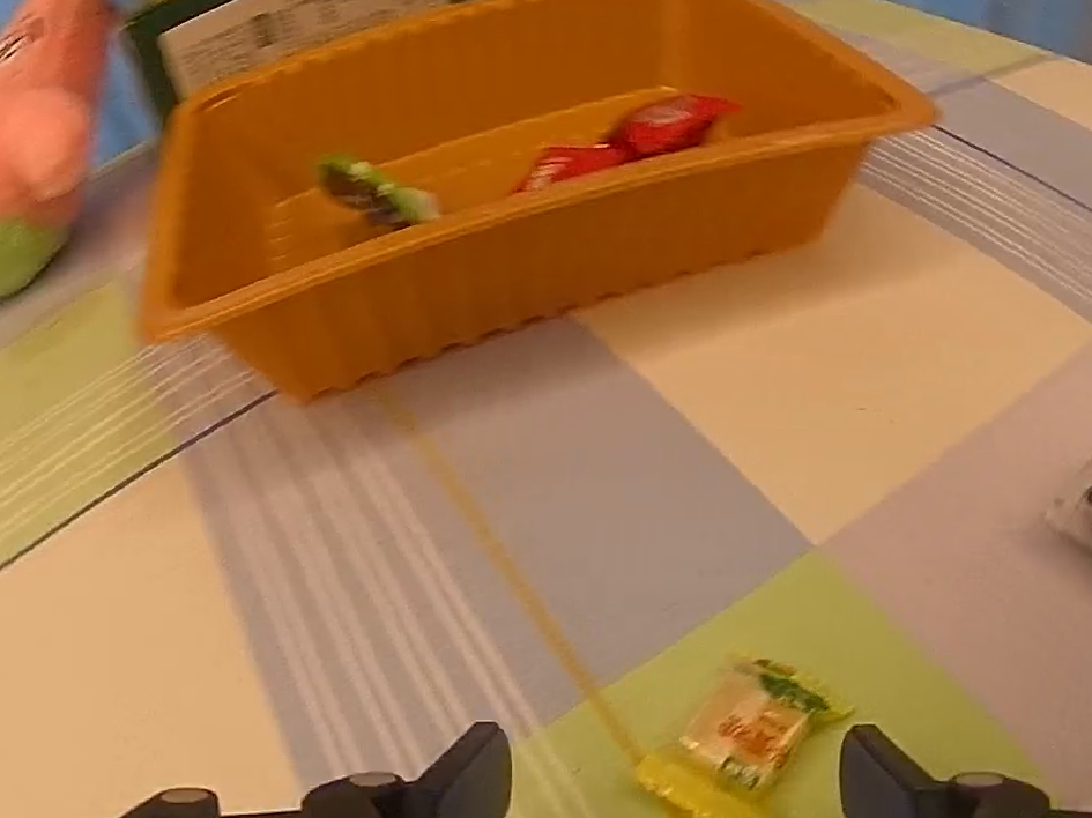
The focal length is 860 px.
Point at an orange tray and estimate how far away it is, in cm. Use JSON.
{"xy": [451, 99], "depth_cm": 37.6}
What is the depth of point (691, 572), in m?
0.23
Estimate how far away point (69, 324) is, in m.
0.35
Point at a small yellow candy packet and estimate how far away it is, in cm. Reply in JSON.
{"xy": [733, 751], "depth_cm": 18.1}
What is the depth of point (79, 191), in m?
0.37
